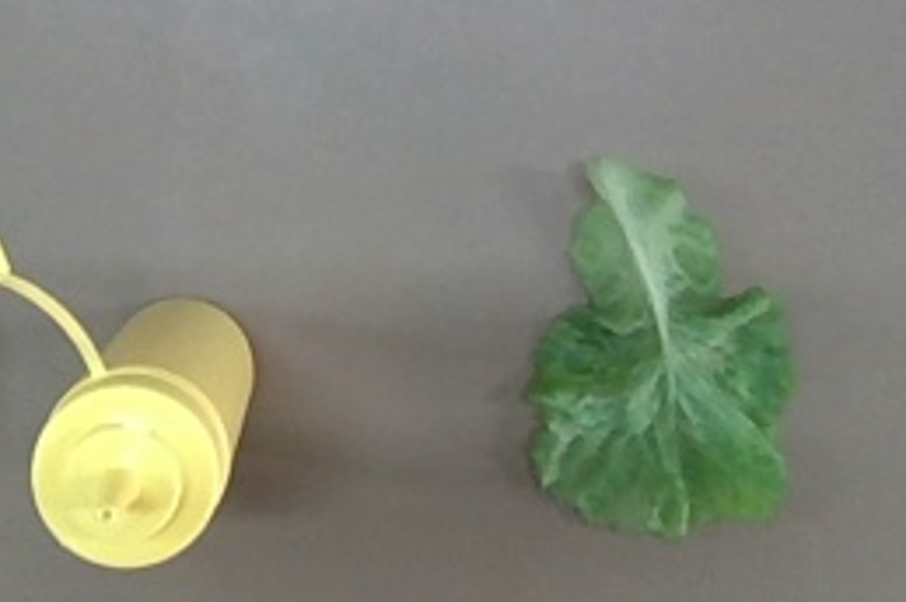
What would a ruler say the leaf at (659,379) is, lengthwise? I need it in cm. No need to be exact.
15 centimeters
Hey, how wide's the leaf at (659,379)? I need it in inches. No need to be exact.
4 inches
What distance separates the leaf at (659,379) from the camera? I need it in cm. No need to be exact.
58 centimeters
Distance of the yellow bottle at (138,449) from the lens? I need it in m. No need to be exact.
0.43 meters
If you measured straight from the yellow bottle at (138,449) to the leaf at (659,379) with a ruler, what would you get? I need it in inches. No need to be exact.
10 inches
